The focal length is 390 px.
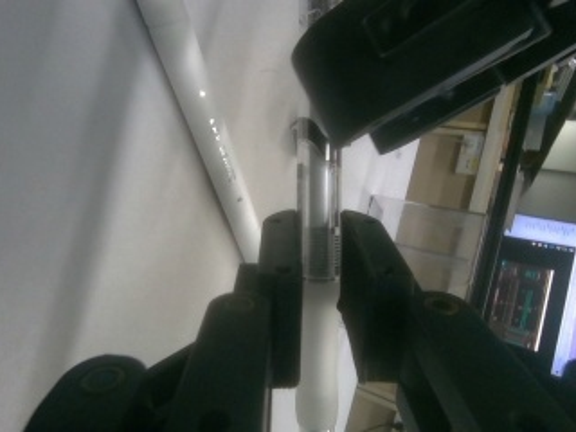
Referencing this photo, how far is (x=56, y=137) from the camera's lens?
0.102 metres

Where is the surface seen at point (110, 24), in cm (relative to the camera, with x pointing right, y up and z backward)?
(-5.0, 5.4, -10.9)

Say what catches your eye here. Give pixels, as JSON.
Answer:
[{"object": "clear pen", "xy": [317, 216]}]

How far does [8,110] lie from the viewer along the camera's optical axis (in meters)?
0.091

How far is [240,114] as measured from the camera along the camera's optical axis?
171 mm

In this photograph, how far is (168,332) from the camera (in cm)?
15.8

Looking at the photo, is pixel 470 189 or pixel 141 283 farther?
pixel 470 189

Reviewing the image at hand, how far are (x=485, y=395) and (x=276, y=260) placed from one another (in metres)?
0.042

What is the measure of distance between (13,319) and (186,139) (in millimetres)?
78

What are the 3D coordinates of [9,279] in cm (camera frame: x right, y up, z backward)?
(-7.2, -1.6, -9.9)

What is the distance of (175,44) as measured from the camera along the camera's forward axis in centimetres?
11.8

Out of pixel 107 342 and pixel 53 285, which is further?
pixel 107 342

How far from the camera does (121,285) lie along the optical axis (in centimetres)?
13.2

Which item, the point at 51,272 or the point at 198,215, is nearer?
the point at 51,272

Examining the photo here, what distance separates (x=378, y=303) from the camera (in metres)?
0.070

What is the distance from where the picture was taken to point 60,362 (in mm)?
117

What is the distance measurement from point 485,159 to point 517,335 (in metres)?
0.726
